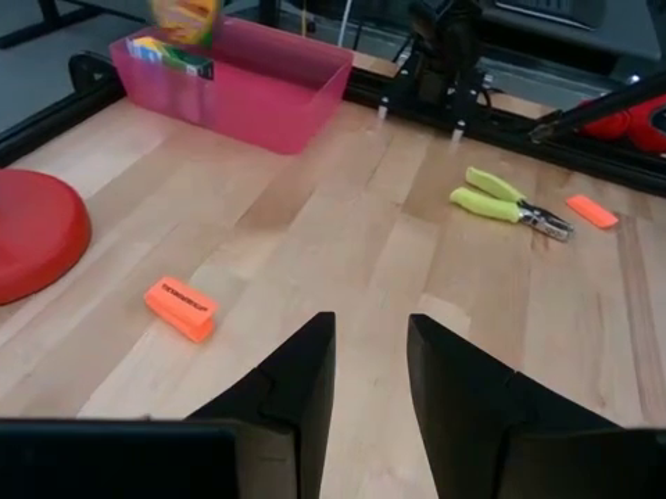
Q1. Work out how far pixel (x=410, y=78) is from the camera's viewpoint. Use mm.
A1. Around 650 mm

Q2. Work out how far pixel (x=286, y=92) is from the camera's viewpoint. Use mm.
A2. Around 638 mm

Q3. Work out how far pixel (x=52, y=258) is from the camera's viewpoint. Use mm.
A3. Around 351 mm

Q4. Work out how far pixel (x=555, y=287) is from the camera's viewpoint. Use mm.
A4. Around 437 mm

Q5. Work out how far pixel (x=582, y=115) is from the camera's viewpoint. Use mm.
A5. Around 572 mm

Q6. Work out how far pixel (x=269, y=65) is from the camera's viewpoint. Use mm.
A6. Around 658 mm

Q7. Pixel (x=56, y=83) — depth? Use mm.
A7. Around 2223 mm

